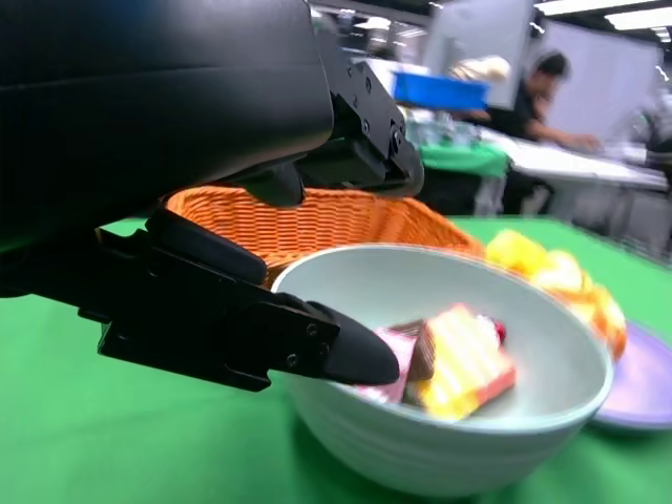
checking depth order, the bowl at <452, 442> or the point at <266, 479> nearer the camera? the bowl at <452, 442>
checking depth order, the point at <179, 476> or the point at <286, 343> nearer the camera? the point at <286, 343>
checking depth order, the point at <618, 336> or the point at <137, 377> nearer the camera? the point at <137, 377>
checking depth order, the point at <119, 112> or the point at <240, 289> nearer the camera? the point at <119, 112>
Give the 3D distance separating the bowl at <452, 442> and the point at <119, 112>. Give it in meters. 0.172m
